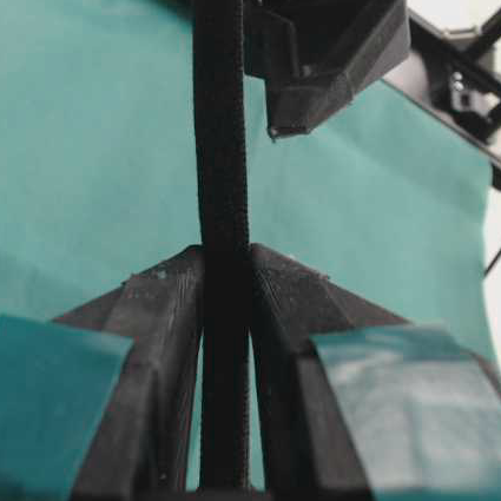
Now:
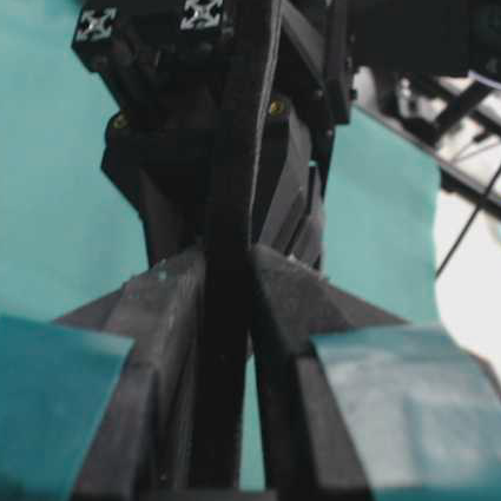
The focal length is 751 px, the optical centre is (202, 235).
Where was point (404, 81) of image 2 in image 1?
[458, 74]
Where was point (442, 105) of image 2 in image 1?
[496, 100]
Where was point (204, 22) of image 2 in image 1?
moved
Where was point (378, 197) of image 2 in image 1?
[429, 192]
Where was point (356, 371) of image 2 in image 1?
on the gripper
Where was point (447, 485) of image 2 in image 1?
on the gripper
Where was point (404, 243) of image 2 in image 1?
[454, 240]
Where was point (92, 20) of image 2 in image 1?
moved
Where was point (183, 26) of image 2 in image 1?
moved
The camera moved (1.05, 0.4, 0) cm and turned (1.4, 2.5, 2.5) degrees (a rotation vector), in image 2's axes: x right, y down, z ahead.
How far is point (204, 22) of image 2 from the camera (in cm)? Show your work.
Match in image 1: it moved, so can't triangulate
Depth ≈ 18.7 cm
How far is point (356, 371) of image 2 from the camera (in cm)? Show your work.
Match in image 1: it moves with the camera, so can't triangulate
Depth ≈ 7.8 cm
